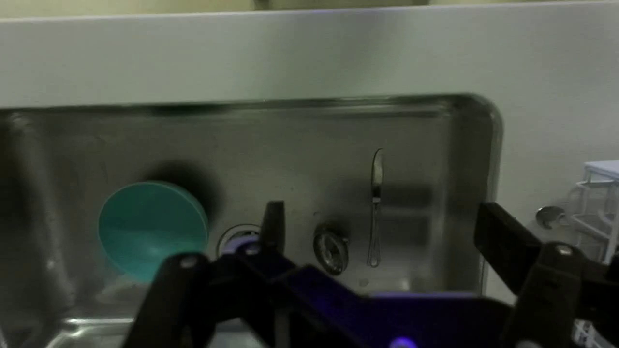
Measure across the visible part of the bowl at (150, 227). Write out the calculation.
Real size ≈ 18.2 cm
Edge pixels: (105, 252), (196, 199)
Size in the image = √((196 − 105)² + (252 − 199)²) = 105 px
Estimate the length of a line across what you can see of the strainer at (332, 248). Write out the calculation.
Real size ≈ 6.1 cm
Edge pixels: (313, 248), (347, 248)
Size in the image = 347 − 313 = 34 px
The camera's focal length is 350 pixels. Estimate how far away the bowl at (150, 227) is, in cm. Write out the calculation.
Depth = focal length × real size / size in the image = 350 × 18.2 / 105 = 60.7 cm
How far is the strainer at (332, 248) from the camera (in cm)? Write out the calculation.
Depth = focal length × real size / size in the image = 350 × 6.1 / 34 = 62.8 cm
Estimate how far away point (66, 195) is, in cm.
60.7
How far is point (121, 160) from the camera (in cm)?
59.1
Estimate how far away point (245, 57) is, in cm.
41.0
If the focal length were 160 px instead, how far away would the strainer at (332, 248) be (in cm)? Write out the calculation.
Depth = focal length × real size / size in the image = 160 × 6.1 / 34 = 28.7 cm
